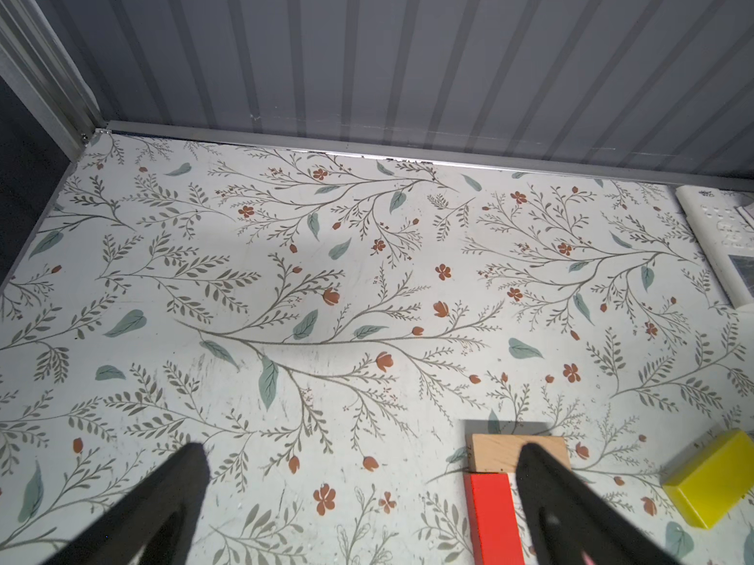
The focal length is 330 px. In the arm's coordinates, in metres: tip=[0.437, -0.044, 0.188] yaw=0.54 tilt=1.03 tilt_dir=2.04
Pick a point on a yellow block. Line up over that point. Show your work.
Yellow block: pixel (711, 483)
Spot straight below the gripper: (334, 476)
Offset right in the image ~ 0.290 m
Offset up in the image ~ -0.007 m
Image right, in the arm's axes = (cos(yaw), sin(yaw)) = (cos(0.54), sin(0.54)) = (0.858, 0.514)
Image up, in the arm's axes = (-sin(yaw), cos(yaw)) = (-0.514, 0.858)
Move = offset right * image right + offset up * image up = 0.290 * (0.858, 0.514) + (-0.007) * (-0.514, 0.858) = (0.252, 0.143) m
New position = tip + move = (0.437, -0.044) + (0.252, 0.143) = (0.689, 0.099) m
Length of the move = sqrt(0.252**2 + 0.143**2) = 0.290 m
Lined up to begin with (within 0.02 m)? 0.290 >= 0.02, so no
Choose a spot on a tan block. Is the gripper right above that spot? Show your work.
Tan block: pixel (494, 450)
Spot straight below the gripper: (334, 476)
Offset right in the image ~ 0.120 m
Offset up in the image ~ 0.015 m
Image right, in the arm's axes = (cos(yaw), sin(yaw)) = (cos(0.54), sin(0.54)) = (0.858, 0.514)
Image up, in the arm's axes = (-sin(yaw), cos(yaw)) = (-0.514, 0.858)
Move = offset right * image right + offset up * image up = 0.120 * (0.858, 0.514) + 0.015 * (-0.514, 0.858) = (0.095, 0.075) m
New position = tip + move = (0.437, -0.044) + (0.095, 0.075) = (0.532, 0.031) m
Length of the move = sqrt(0.095**2 + 0.075**2) = 0.121 m
Lined up (within 0.02 m)? 0.121 >= 0.02, so no
